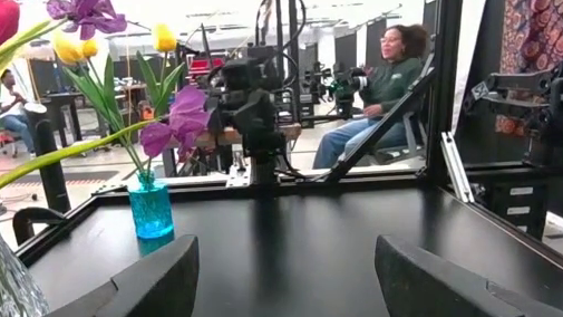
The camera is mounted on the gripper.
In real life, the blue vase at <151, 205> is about 4.2 inches long.
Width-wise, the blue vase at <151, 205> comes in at 2.4 inches.
